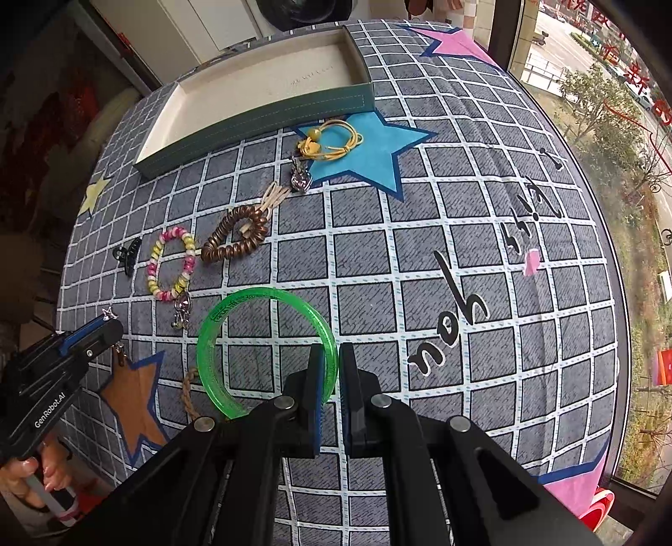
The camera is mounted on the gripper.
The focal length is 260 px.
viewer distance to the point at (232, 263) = 7.2 inches
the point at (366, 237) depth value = 6.6 inches
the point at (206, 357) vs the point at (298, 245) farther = The point at (298, 245)
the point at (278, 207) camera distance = 7.3 inches
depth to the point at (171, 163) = 8.2 inches
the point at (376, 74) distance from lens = 8.2 inches
